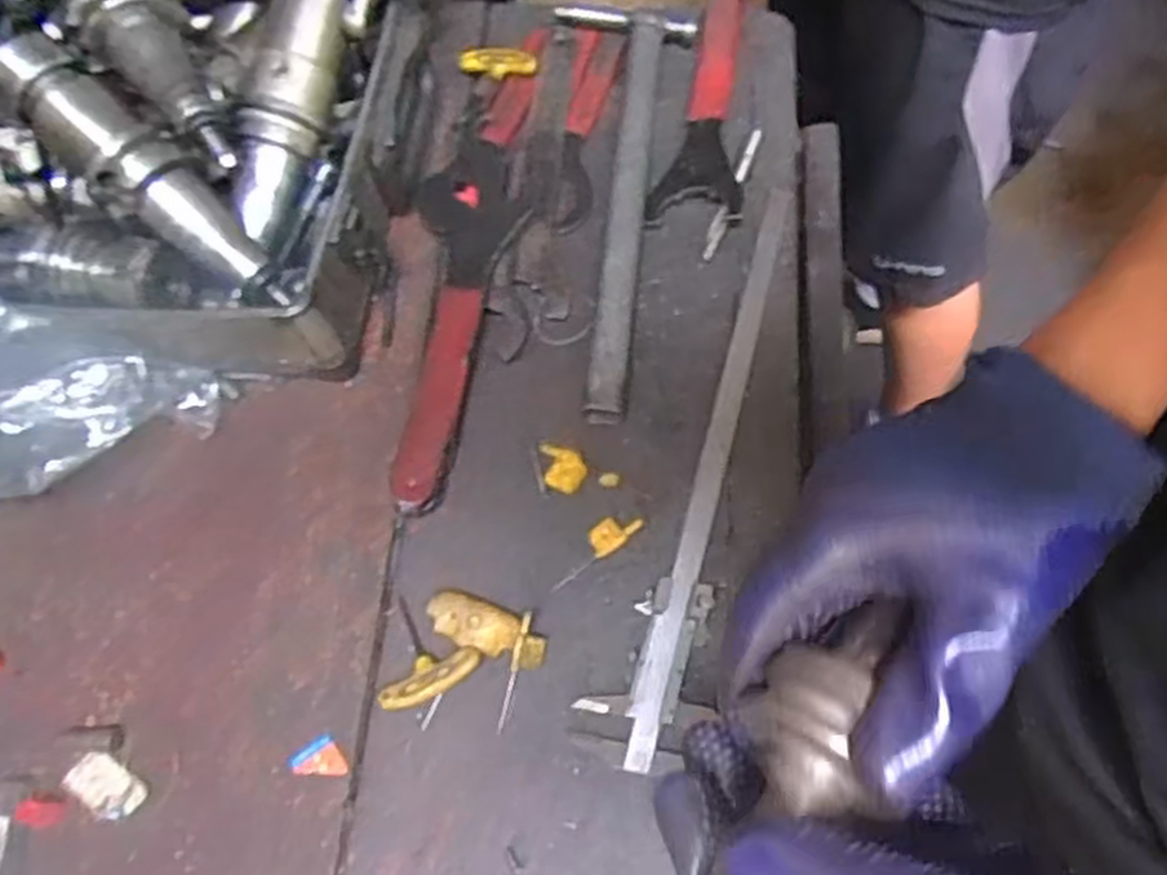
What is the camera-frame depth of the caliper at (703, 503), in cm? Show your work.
Opposite edges: (793, 194), (590, 739)
Physical size parallel to the image plane ~ 36.1 cm
Size in pixels = sqrt((793 - 590)**2 + (739 - 194)**2) = 582 px
Focal length ~ 910 px
Distance = focal length * physical size / size in pixels = 910 * 36.1 / 582 = 56.4 cm
